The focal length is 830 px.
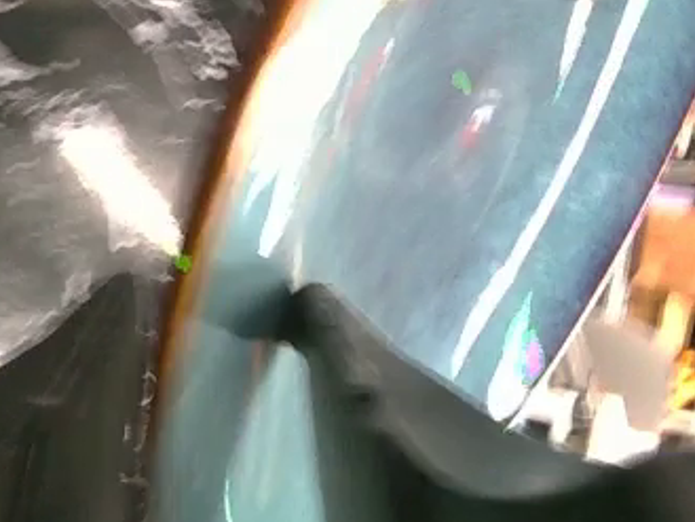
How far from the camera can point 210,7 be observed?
288mm

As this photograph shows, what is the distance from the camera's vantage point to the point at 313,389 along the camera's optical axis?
0.410 ft

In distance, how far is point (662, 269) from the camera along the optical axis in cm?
373.6

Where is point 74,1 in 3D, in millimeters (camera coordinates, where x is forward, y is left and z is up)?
(228, 79, 76)

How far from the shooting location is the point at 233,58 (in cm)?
30.6

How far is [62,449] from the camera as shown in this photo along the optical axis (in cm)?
7.7

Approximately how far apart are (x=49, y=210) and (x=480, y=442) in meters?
0.184

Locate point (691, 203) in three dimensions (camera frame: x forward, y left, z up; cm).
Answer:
(368.6, -143.6, 25.1)

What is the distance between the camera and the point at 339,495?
10.5 cm

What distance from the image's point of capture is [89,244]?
0.251m

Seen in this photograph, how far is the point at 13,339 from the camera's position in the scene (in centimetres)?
22.8

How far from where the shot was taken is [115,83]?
0.249 m

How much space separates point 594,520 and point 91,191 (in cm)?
22.7

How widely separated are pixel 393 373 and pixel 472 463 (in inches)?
1.16

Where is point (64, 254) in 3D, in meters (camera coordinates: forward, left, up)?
(0.241, 0.085, 0.002)

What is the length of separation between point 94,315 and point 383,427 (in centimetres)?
5.1
